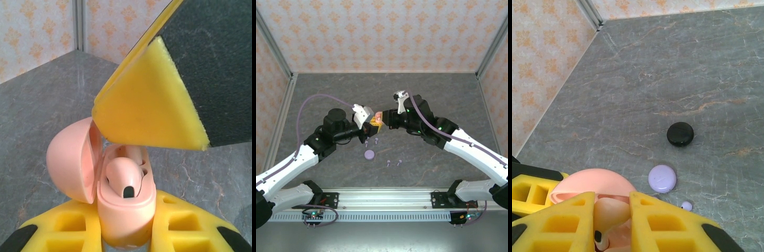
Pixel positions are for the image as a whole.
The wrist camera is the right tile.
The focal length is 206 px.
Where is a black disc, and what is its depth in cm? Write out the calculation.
Pixel: (681, 133)
Endpoints: (666, 134), (693, 134)
Size in pixels = 693 − 666 = 27 px
Actual size ≈ 4.9 cm
Distance from the camera = focal length × actual size ÷ size in pixels = 206 × 4.9 ÷ 27 = 37.4 cm
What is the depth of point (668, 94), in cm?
45.8
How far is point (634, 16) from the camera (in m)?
0.692
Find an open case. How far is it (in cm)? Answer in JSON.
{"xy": [593, 183], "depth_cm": 9.8}
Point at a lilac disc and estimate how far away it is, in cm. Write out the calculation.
Pixel: (662, 179)
Endpoints: (648, 179), (676, 179)
Size in pixels = 676 − 648 = 28 px
Actual size ≈ 4.9 cm
Distance from the camera = focal length × actual size ÷ size in pixels = 206 × 4.9 ÷ 28 = 36.1 cm
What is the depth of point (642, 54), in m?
0.564
